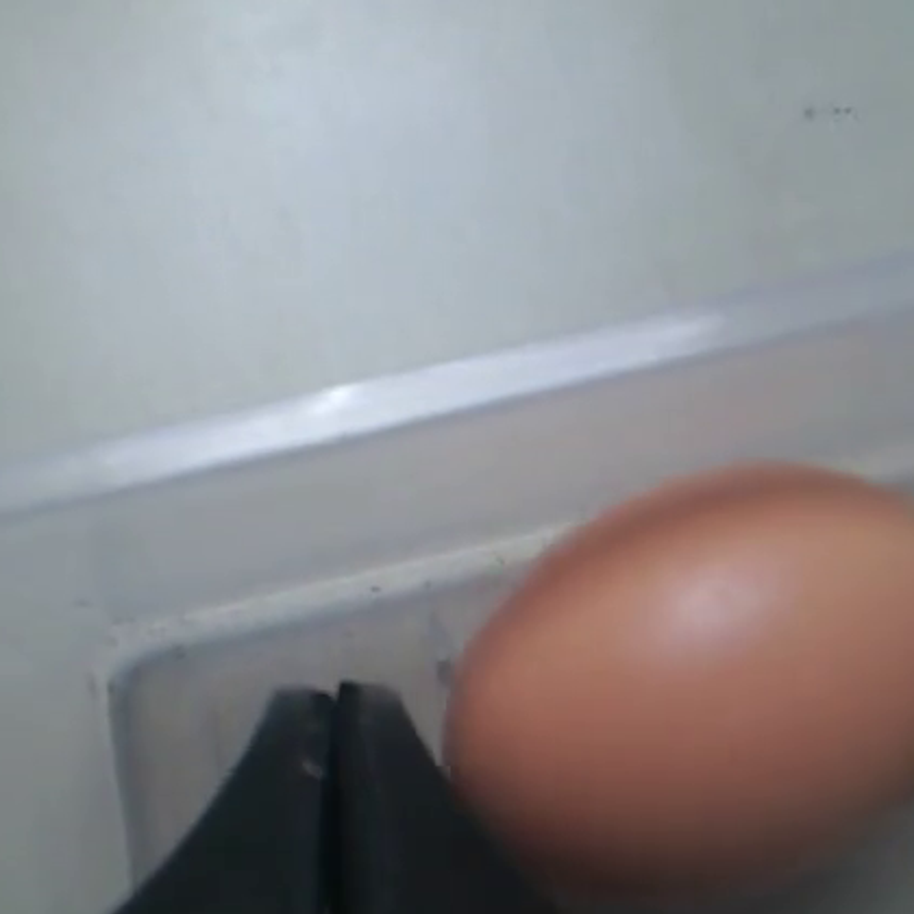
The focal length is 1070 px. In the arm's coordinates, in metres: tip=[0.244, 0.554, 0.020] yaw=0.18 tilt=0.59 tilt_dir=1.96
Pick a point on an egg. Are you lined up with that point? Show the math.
Egg: pixel (717, 675)
Spot straight below the gripper: (362, 752)
Gap right in the picture ≈ 0.038 m
Gap up in the picture ≈ 0.009 m
Picture right, in the arm's axes = (cos(yaw), sin(yaw)) = (cos(0.18), sin(0.18)) = (0.984, 0.179)
Picture up, in the arm's axes = (-sin(yaw), cos(yaw)) = (-0.179, 0.984)
Move = gap right * picture right + gap up * picture up = 0.038 * (0.984, 0.179) + 0.009 * (-0.179, 0.984) = (0.036, 0.016) m
New position = tip + move = (0.244, 0.554) + (0.036, 0.016) = (0.280, 0.570) m
Distance to move = sqrt(0.036^2 + 0.016^2) = 0.039 m
Lined up (within 0.02 m)? 0.039 >= 0.02, so no
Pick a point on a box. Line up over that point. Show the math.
Box: pixel (303, 414)
Spot straight below the gripper: (362, 752)
Gap right in the picture ≈ -0.008 m
Gap up in the picture ≈ 0.048 m
Picture right, in the arm's axes = (cos(yaw), sin(yaw)) = (cos(0.18), sin(0.18)) = (0.984, 0.179)
Picture up, in the arm's axes = (-sin(yaw), cos(yaw)) = (-0.179, 0.984)
Move = gap right * picture right + gap up * picture up = -0.008 * (0.984, 0.179) + 0.048 * (-0.179, 0.984) = (-0.016, 0.046) m
New position = tip + move = (0.244, 0.554) + (-0.016, 0.046) = (0.228, 0.600) m
Distance to move = sqrt((-0.016)^2 + 0.046^2) = 0.049 m
Lined up before moving (within 0.02 m)? 0.049 >= 0.02, so no
